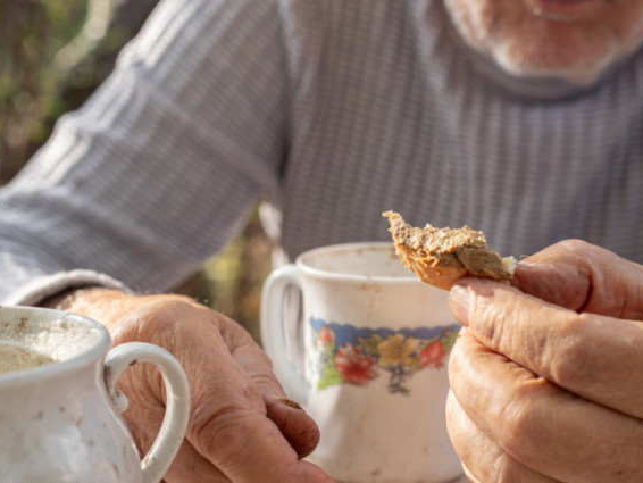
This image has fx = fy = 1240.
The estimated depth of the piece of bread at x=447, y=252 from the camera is 43.3 cm.
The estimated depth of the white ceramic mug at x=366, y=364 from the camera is 51.9 cm.
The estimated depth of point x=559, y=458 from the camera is 41.4 cm.
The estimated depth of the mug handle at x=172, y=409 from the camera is 40.7 cm.
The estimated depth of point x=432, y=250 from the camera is 43.8 cm.
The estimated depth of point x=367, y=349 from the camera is 51.7 cm.
